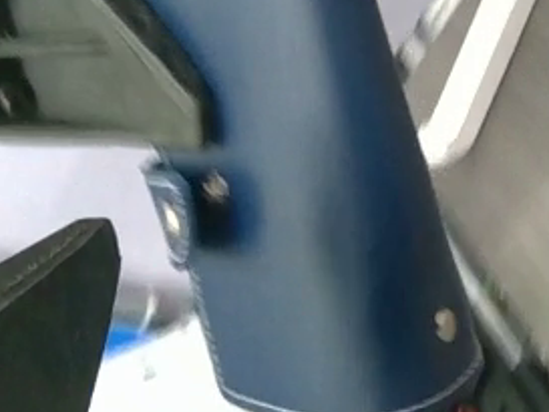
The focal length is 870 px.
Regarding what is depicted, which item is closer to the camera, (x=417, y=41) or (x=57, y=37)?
(x=57, y=37)

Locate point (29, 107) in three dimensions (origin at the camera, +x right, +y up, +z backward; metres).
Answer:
(-0.063, 0.026, -0.232)

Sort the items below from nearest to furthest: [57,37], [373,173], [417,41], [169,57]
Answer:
[373,173]
[169,57]
[57,37]
[417,41]

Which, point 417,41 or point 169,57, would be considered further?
point 417,41

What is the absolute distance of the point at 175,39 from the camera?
191mm

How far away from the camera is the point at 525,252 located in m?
0.534

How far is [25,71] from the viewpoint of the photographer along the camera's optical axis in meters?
0.232

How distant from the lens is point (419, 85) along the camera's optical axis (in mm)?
662

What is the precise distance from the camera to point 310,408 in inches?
6.99

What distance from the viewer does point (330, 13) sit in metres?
0.158

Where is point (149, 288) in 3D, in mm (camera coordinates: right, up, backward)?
(-117, -78, -867)

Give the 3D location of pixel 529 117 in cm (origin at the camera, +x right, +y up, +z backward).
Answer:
(16.7, 5.8, -55.3)

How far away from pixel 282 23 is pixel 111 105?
0.063 m

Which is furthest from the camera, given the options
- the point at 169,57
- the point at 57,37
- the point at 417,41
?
the point at 417,41

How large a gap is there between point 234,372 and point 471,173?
424 mm

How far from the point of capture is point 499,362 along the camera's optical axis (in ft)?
1.718

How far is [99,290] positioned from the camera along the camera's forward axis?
143 mm

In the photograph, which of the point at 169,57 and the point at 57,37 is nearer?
the point at 169,57

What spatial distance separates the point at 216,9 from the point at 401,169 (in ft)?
0.161

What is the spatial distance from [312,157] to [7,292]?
0.071 metres

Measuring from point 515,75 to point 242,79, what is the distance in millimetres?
438

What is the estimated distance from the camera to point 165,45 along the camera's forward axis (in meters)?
0.190

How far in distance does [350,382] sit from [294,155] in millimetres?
45
